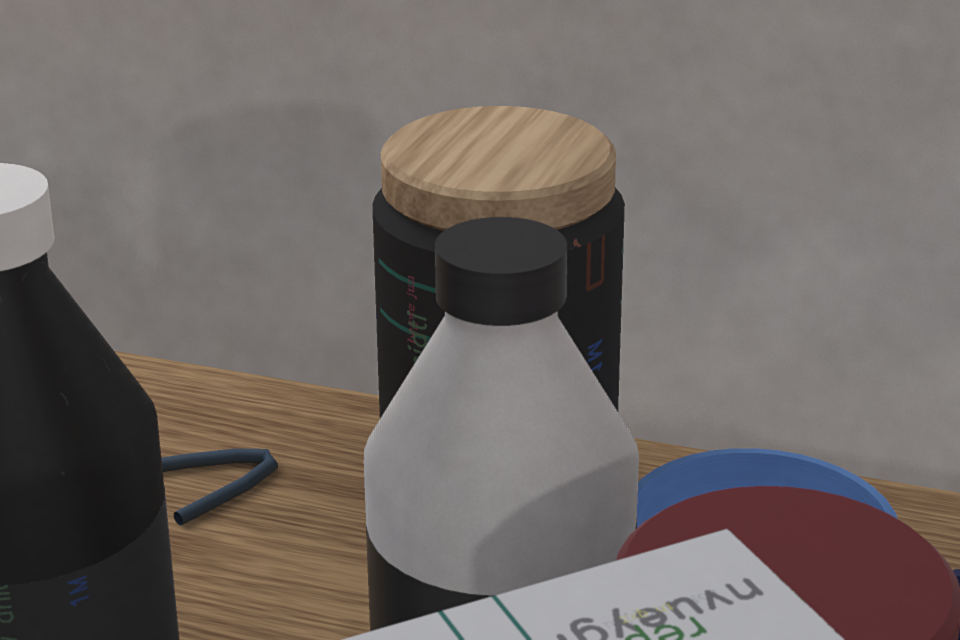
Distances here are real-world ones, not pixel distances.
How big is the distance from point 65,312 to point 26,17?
0.554 metres

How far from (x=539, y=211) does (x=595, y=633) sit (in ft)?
1.099

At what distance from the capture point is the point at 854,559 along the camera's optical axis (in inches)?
14.72

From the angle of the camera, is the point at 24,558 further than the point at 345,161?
No

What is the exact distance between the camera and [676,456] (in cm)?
69.8

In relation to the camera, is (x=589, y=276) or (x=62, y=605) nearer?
(x=62, y=605)

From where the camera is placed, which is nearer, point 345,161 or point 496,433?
point 496,433

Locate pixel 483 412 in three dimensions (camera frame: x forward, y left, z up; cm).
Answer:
(43.2, -0.1, -2.1)

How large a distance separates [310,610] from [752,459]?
0.159m

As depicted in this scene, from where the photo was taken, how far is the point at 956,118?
0.814 metres

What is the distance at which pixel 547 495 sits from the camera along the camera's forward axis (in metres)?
0.432

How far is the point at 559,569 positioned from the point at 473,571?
20mm

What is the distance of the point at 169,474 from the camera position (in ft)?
2.261

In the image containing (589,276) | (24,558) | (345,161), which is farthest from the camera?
(345,161)

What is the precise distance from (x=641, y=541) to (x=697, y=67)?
0.491m

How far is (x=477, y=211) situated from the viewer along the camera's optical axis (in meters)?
0.580

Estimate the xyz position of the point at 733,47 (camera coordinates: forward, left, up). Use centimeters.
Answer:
(83.3, -11.0, 11.8)

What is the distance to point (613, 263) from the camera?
609 millimetres

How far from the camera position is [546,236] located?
43.8cm

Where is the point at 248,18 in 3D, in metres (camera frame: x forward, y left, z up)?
(0.905, 0.109, 0.142)

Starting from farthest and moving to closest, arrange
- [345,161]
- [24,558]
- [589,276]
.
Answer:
1. [345,161]
2. [589,276]
3. [24,558]

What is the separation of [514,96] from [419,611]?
18.20 inches

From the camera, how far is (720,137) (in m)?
0.853
